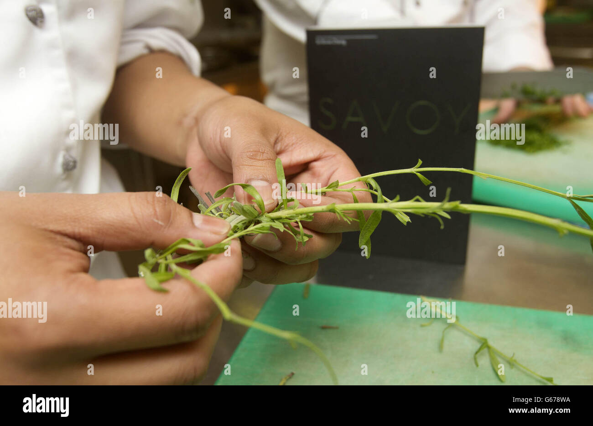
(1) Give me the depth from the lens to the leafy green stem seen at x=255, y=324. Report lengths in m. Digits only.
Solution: 0.256
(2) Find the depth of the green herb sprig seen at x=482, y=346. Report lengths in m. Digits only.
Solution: 0.398
